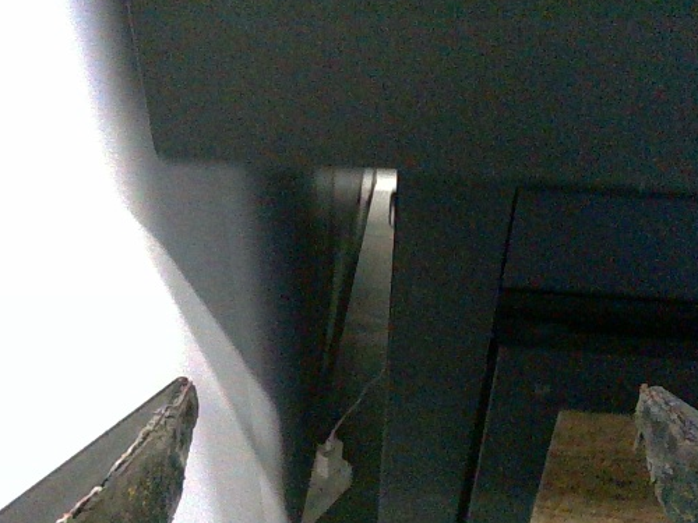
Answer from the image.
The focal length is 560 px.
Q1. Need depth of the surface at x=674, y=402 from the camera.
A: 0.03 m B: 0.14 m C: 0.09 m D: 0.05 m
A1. C

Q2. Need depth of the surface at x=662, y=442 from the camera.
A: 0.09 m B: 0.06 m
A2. A

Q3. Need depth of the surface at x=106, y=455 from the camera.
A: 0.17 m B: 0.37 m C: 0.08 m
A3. C

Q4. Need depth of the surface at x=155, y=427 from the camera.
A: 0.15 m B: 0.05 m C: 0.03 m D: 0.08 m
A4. D

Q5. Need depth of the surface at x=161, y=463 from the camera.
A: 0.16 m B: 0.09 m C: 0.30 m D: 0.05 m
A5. B

